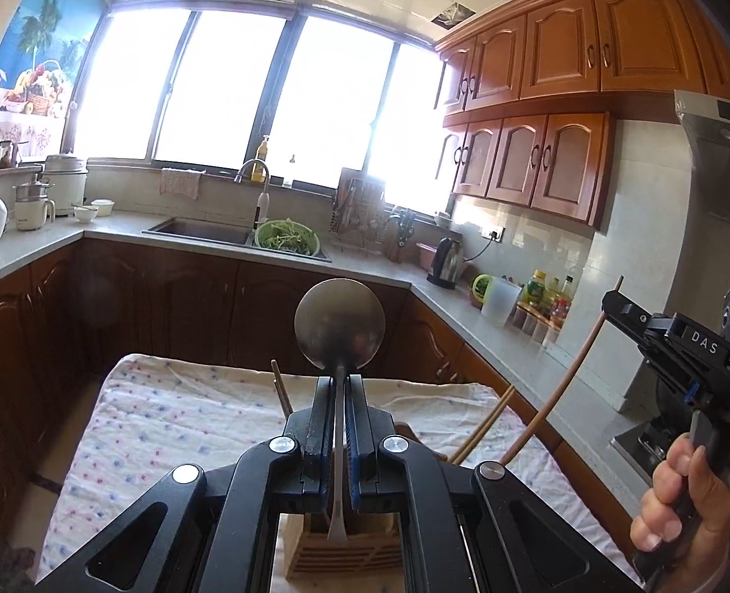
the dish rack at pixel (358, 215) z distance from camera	1.6 meters
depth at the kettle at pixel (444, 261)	1.4 meters
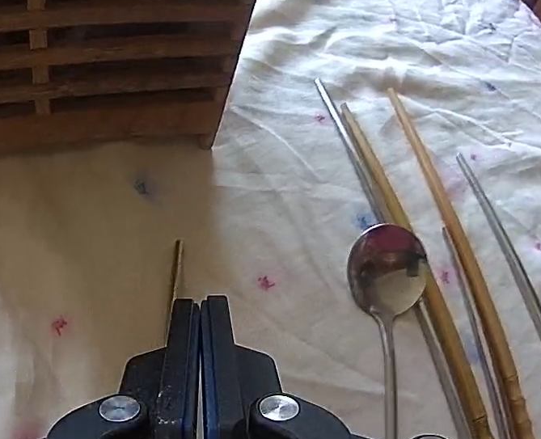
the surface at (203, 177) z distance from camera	0.2 meters
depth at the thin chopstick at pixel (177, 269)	0.2 meters
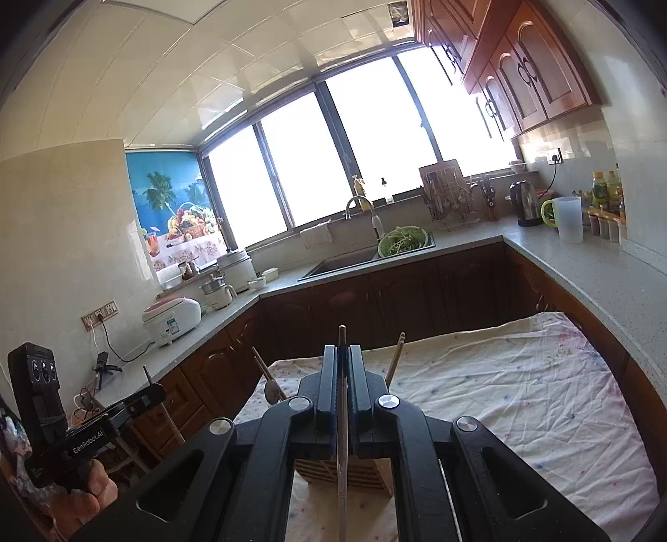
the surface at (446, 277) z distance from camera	1.2 meters
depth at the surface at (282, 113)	1.8 meters
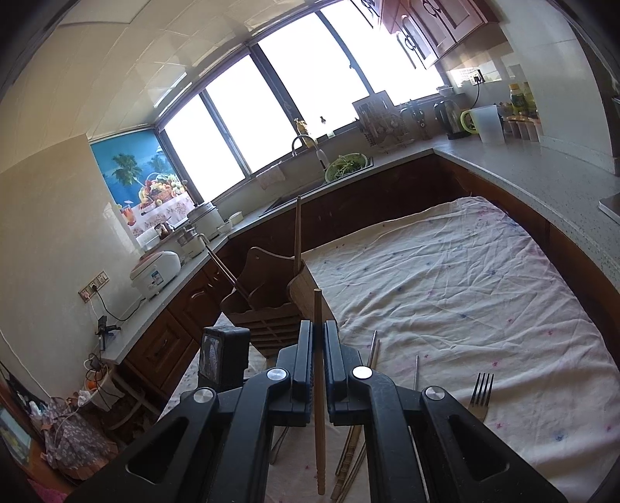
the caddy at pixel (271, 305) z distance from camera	0.4 meters
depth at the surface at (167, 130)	2.0 meters
